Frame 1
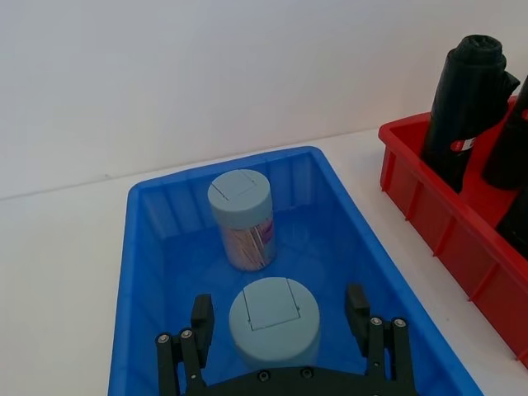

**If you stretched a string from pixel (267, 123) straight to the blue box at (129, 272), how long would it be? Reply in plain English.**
Straight line: 26.0 cm.

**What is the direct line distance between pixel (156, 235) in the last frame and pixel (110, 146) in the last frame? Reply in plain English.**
Just about 15.1 cm.

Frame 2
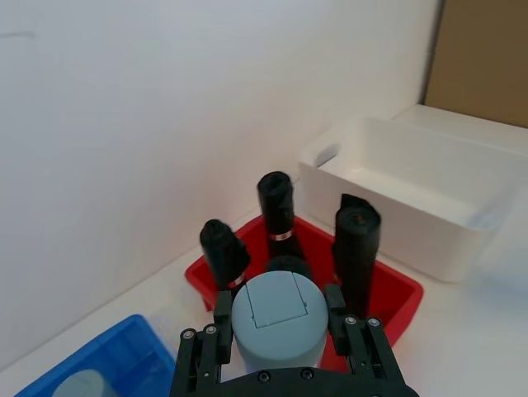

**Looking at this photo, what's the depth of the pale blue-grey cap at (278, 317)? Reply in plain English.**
Close to 16.6 cm.

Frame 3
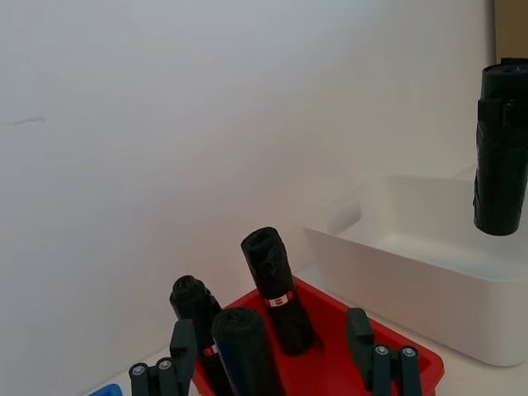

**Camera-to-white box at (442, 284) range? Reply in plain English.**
Somewhere near 36.7 cm.

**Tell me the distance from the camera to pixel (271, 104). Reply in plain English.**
Estimated at 56.3 cm.

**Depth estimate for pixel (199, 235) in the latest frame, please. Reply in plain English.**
The camera is 53.8 cm from pixel (199, 235) in the latest frame.

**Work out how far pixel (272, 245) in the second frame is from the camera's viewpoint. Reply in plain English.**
43.9 cm.

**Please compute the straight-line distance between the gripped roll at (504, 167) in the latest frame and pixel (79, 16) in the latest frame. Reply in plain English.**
Roughly 46.7 cm in a straight line.

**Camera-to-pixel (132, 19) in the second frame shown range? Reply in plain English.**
Approximately 35.8 cm.

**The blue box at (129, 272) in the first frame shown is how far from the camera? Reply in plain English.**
I'd say 21.1 cm.

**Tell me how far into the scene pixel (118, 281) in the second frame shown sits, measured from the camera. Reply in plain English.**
Approximately 47.9 cm.

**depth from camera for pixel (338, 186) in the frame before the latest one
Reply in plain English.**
I'd estimate 47.8 cm.

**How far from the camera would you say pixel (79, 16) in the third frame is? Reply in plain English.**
Pixel (79, 16) in the third frame sits about 42.3 cm away.

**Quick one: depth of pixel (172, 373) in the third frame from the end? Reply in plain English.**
Looks like 14.2 cm.

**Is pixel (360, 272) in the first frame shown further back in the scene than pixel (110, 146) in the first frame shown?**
No

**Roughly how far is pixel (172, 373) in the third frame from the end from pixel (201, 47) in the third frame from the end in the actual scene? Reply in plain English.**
I'd say 30.0 cm.

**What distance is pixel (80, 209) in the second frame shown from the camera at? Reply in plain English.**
Roughly 39.8 cm.

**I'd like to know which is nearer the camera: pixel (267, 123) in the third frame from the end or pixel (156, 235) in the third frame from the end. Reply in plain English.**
Pixel (156, 235) in the third frame from the end is nearer the lens.

